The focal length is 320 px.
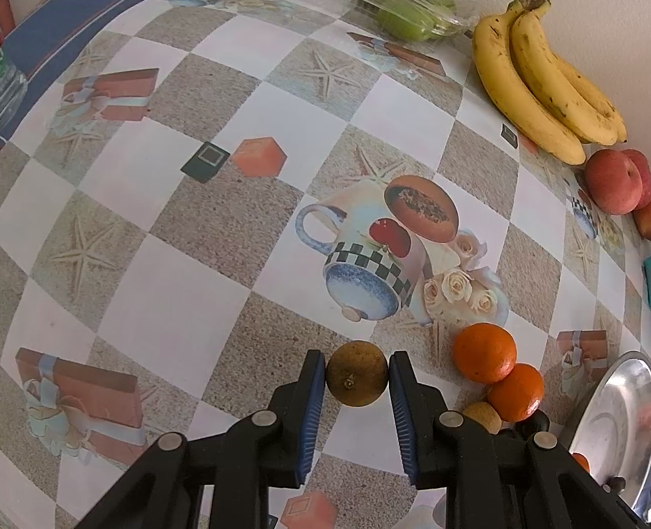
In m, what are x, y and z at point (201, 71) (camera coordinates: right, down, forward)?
(-0.088, -0.132, 0.175)

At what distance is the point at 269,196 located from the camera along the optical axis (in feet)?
0.55

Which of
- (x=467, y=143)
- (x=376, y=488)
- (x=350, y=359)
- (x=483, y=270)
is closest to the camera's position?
(x=350, y=359)

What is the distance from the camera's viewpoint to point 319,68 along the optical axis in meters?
0.19

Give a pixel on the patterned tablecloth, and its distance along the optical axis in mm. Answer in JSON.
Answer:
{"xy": [169, 275], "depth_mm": 146}

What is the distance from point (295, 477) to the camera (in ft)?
0.20

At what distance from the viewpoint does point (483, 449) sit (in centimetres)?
5.8

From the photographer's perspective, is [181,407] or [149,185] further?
[149,185]

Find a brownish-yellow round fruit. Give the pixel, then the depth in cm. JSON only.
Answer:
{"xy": [357, 372], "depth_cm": 11.2}

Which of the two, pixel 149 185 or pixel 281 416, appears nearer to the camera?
pixel 281 416

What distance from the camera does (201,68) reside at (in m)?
0.17

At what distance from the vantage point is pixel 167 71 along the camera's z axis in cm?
17.0

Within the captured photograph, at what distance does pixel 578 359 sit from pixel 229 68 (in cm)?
34.6

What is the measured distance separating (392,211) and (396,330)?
6.9 cm

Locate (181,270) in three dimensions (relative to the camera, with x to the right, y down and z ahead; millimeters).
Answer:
(-73, 3, 148)

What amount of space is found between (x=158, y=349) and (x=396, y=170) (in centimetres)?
16.9

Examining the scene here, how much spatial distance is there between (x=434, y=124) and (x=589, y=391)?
10.18 inches

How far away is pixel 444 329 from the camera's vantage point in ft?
0.56

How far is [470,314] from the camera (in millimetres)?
175
